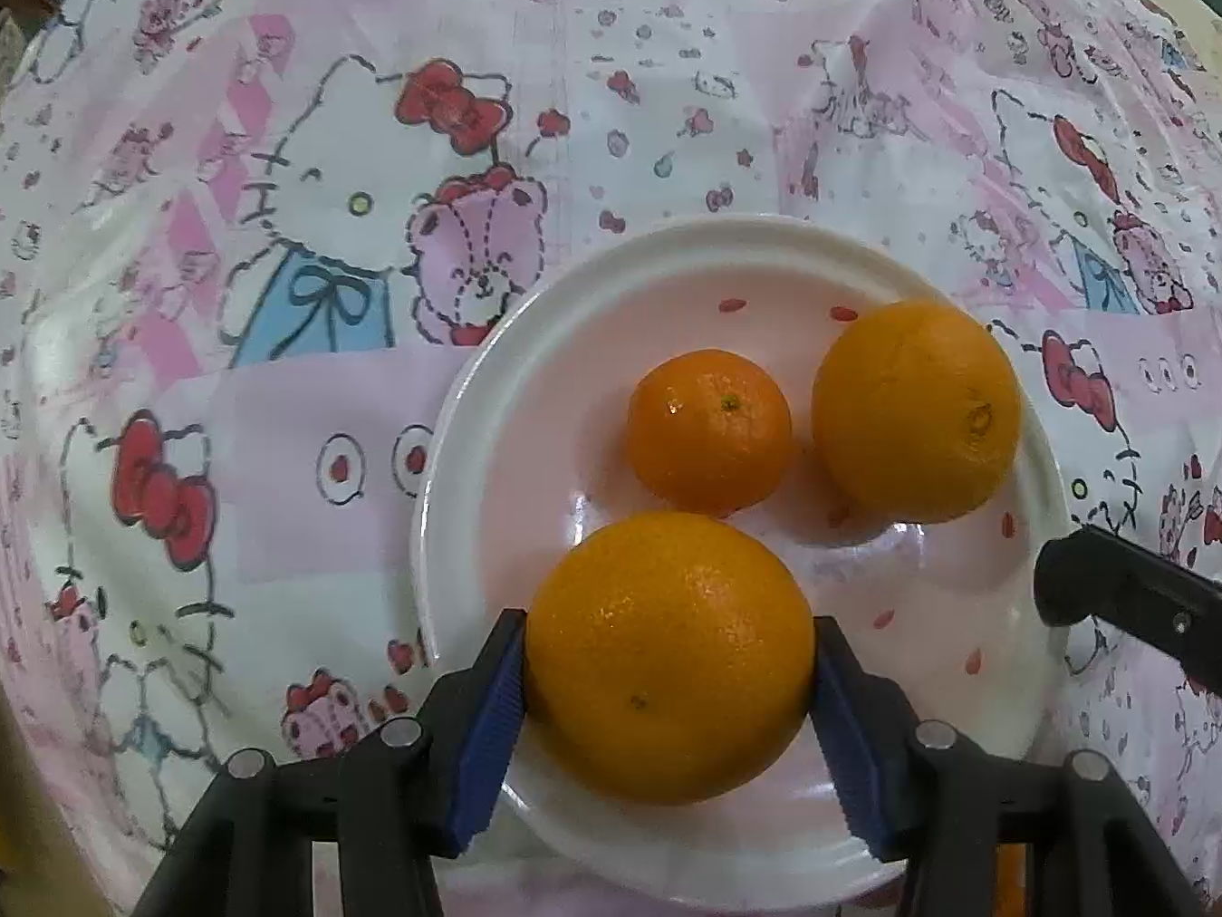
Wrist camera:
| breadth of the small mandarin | 4.4 cm |
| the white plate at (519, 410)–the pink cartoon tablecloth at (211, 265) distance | 11.9 cm |
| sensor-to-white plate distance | 13.9 cm |
